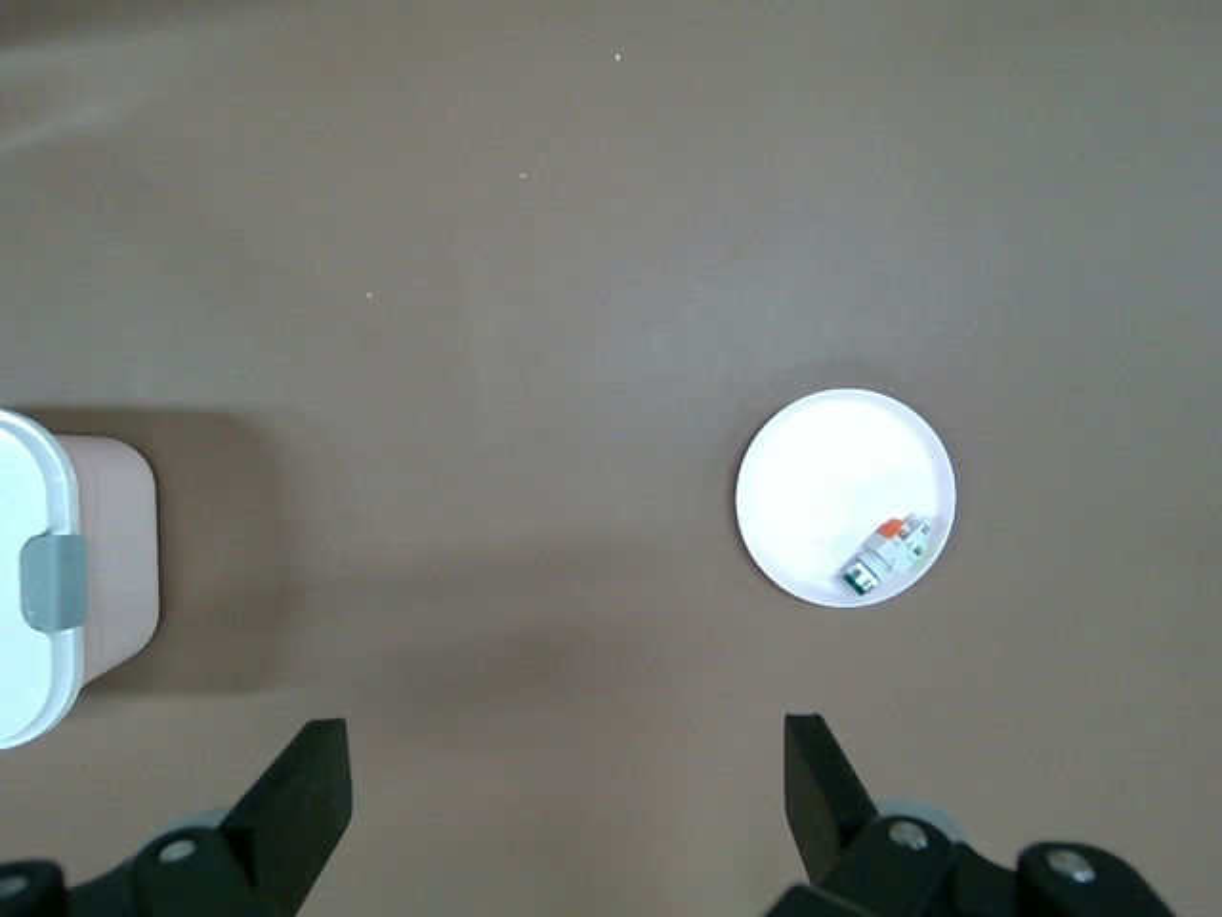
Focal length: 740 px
> in this photo, which way does the white plate located at (846, 459) have to slide to end up at the box lid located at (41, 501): right or left?
1: right
2: left
2
> Given a 300 mm finger opening, is the white plate located at (846, 459) too wide?
1: No
2: Yes
1
